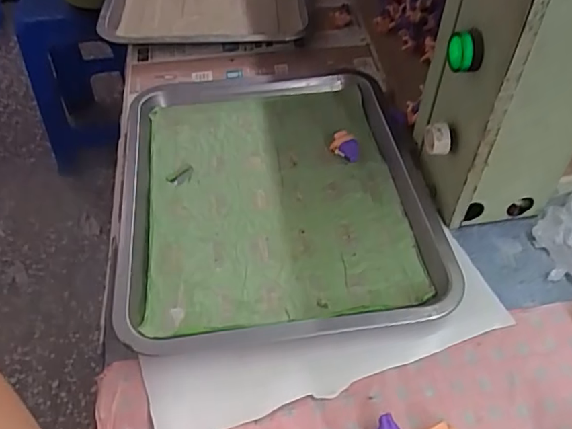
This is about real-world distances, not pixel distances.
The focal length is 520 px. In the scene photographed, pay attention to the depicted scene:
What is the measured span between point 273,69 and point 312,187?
0.22 m

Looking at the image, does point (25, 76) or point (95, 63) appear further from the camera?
point (25, 76)

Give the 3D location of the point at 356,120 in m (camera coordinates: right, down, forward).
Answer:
(0.077, -0.102, 0.574)

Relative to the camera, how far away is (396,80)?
63.0cm

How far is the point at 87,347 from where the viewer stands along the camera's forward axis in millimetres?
1212

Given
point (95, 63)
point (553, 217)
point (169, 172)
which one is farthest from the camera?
point (95, 63)

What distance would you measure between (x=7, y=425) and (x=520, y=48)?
371 millimetres

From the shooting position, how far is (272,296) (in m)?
0.42

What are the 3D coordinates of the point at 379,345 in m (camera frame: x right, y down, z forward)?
(0.067, 0.094, 0.379)

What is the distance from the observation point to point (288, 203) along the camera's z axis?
19.36 inches

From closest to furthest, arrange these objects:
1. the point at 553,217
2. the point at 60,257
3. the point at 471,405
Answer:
the point at 471,405
the point at 553,217
the point at 60,257

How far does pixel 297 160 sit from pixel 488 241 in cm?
19.6

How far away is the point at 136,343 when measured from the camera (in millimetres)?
367

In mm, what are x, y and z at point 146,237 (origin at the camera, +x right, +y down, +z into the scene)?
(-123, 20, 459)

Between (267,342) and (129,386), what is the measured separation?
10.3 cm

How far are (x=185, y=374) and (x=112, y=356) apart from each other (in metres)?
0.07

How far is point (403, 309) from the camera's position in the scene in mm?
389

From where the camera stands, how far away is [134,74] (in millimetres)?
641

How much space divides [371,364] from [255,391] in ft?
0.28

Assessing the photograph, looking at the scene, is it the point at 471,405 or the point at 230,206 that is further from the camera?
the point at 230,206

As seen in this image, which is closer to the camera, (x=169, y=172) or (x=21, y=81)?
(x=169, y=172)

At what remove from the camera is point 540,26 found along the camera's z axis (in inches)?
13.06

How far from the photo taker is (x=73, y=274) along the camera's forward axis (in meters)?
1.36
